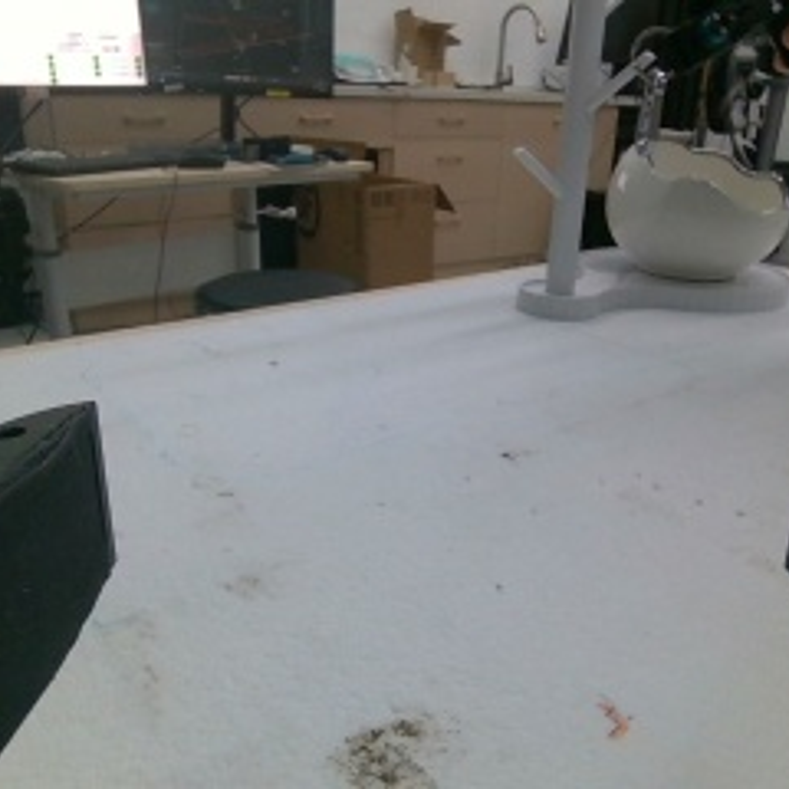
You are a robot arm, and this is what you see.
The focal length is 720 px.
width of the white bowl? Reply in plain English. For the white bowl, the width is 13.0 centimeters.
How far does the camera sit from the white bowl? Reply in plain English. The estimated depth of the white bowl from the camera is 51.0 centimeters.
